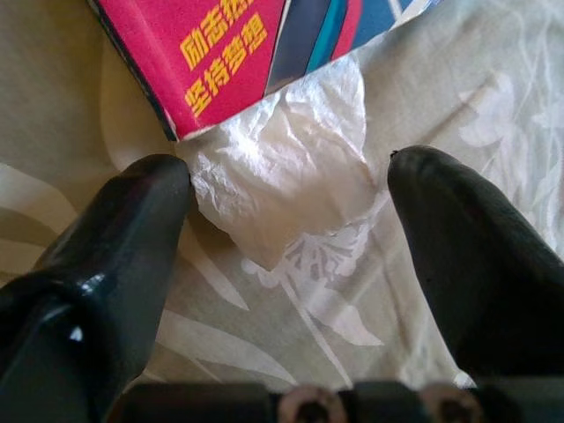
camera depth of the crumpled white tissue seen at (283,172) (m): 0.098
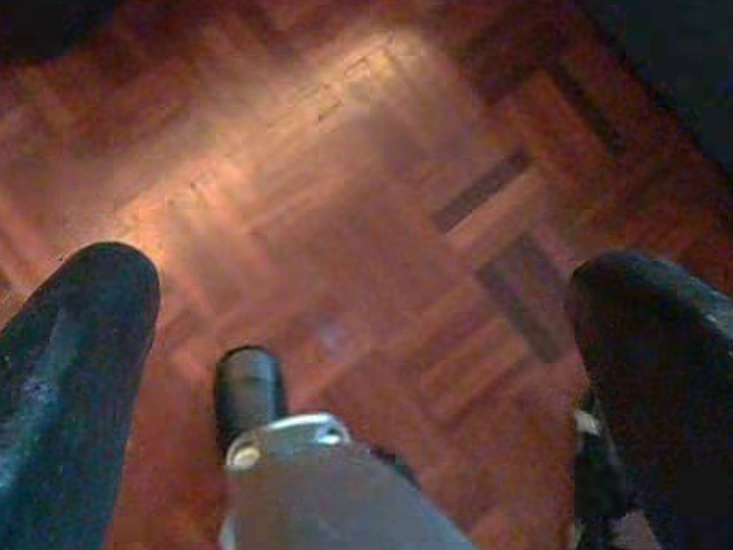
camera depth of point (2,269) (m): 0.605
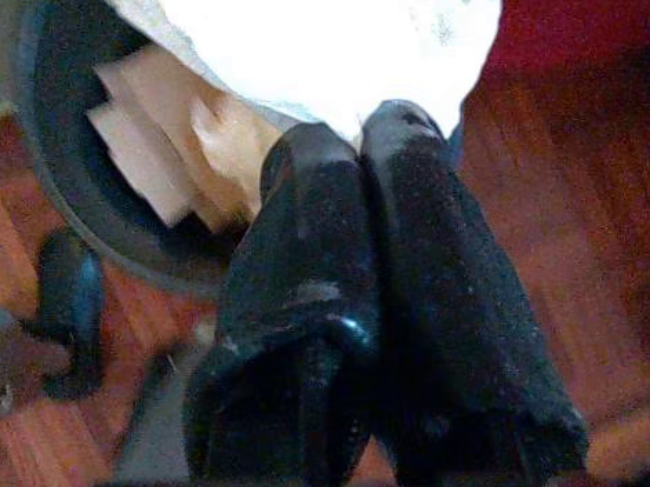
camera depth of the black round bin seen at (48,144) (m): 0.354
